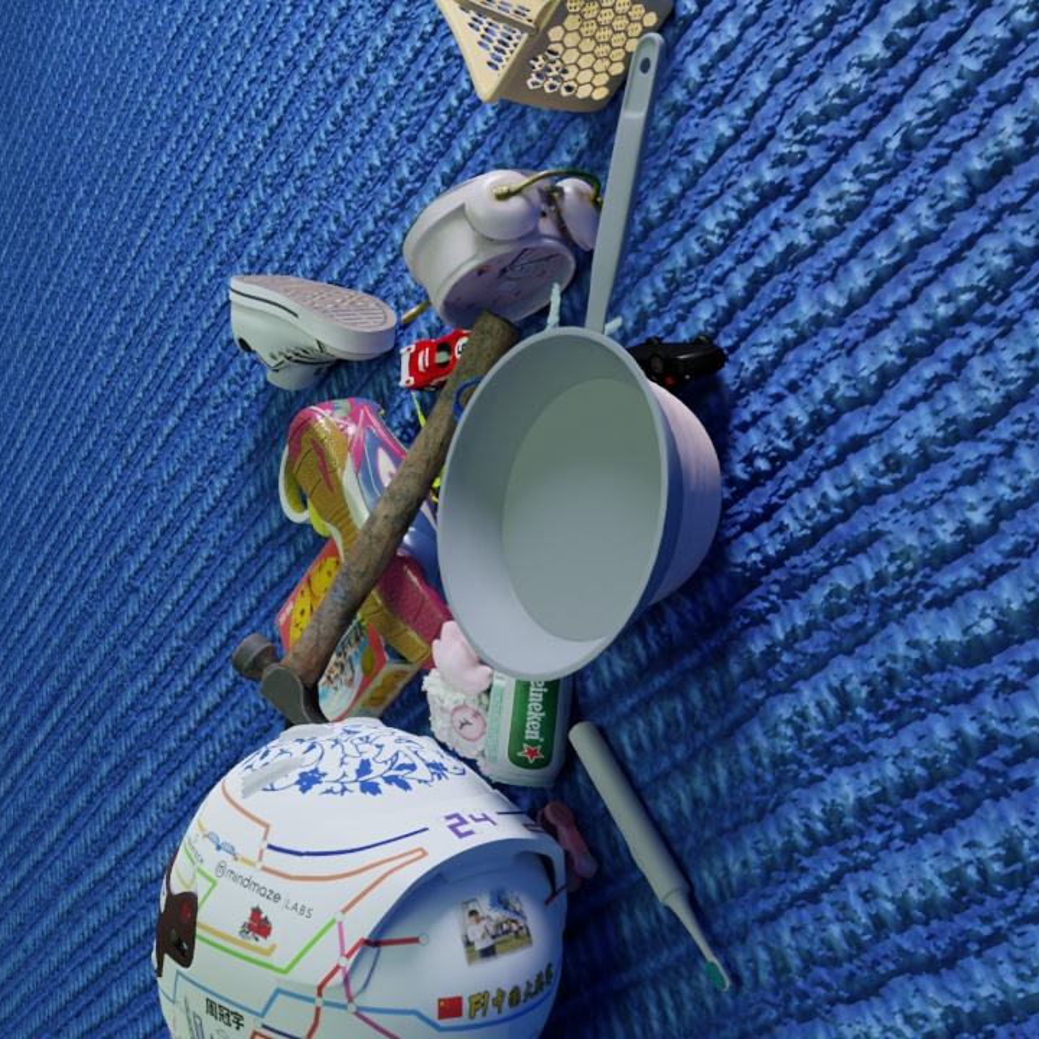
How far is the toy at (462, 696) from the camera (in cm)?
92.9
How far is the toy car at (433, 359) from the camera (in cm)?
103.5
